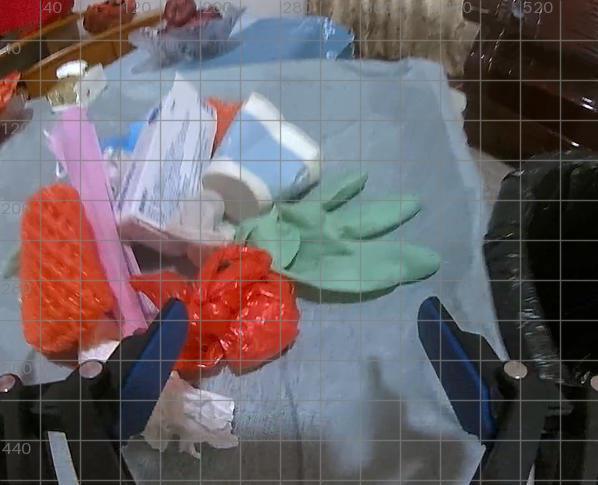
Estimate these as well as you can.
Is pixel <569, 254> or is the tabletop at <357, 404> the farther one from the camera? pixel <569, 254>
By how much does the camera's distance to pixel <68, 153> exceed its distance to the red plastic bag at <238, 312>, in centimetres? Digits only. 2.9
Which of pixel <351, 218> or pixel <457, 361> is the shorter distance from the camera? pixel <457, 361>
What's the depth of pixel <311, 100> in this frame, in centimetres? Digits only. 37.1
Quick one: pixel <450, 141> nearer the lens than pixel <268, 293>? no
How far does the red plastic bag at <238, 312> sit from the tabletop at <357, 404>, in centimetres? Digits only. 7.4
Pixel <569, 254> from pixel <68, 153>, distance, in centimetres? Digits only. 46.7
